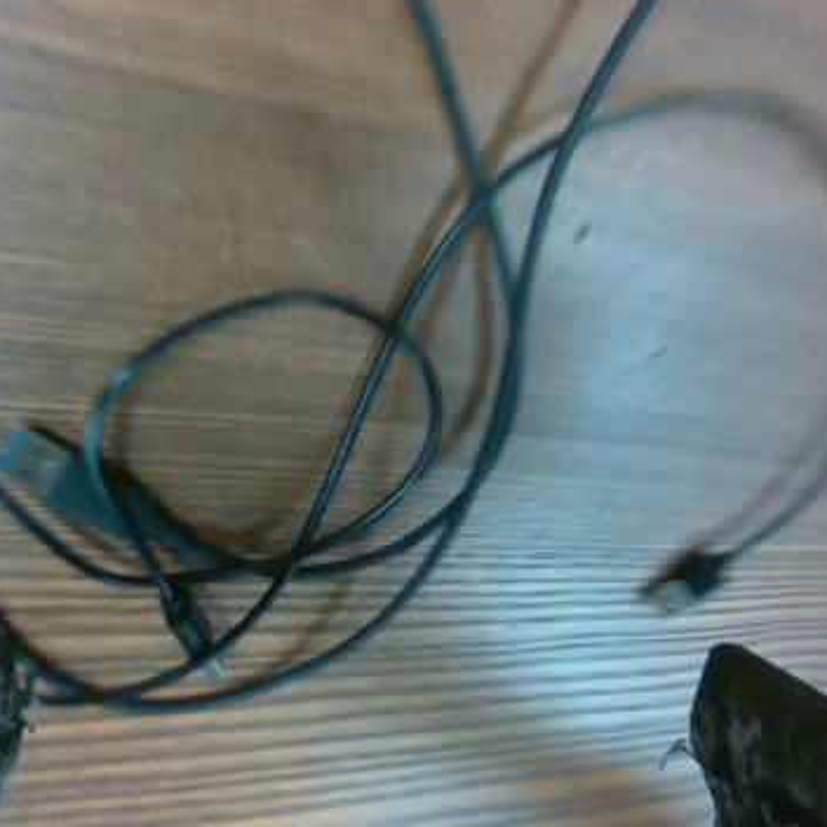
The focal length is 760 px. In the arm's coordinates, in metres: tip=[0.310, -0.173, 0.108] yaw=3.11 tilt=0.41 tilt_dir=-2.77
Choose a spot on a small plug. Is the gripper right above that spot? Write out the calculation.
Small plug: at (691, 576)
Going straight down, the gripper lands at: (196, 411)
Error right in the picture: about 0.186 m
Error up in the picture: about -0.088 m
Picture right, in the arm's axes = (cos(yaw), sin(yaw)) = (cos(3.11), sin(3.11)) = (-1.000, 0.032)
Picture up, in the arm's axes = (-sin(yaw), cos(yaw)) = (-0.032, -1.000)
Move = error right * picture right + error up * picture up = 0.186 * (-1.000, 0.032) + (-0.088) * (-0.032, -1.000) = (-0.183, 0.094) m
New position = tip + move = (0.310, -0.173) + (-0.183, 0.094) = (0.127, -0.079) m
Length of the move = sqrt((-0.183)^2 + 0.094^2) = 0.206 m
Lined up (within 0.02 m)? 0.206 >= 0.02, so no
